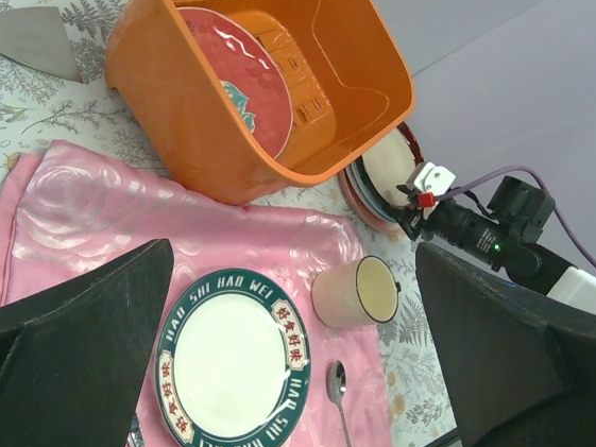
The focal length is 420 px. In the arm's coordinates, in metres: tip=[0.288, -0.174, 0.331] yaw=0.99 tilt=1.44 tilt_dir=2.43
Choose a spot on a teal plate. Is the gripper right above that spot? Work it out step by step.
Teal plate: pixel (233, 354)
Spot straight below the gripper: (41, 349)
Gap right in the image ≈ 0.189 m
Gap up in the image ≈ 0.018 m
Image right, in the arm's axes = (cos(yaw), sin(yaw)) = (cos(0.99), sin(0.99)) = (0.549, 0.836)
Image up, in the arm's axes = (-sin(yaw), cos(yaw)) = (-0.836, 0.549)
Move = gap right × image right + gap up × image up = 0.189 × (0.549, 0.836) + 0.018 × (-0.836, 0.549) = (0.089, 0.168) m
Target = tip + move = (0.288, -0.174) + (0.089, 0.168) = (0.377, -0.006) m
Distance to move = √(0.089² + 0.168²) = 0.190 m
Lined up (within 0.02 m)? 0.190 ≥ 0.02, so no
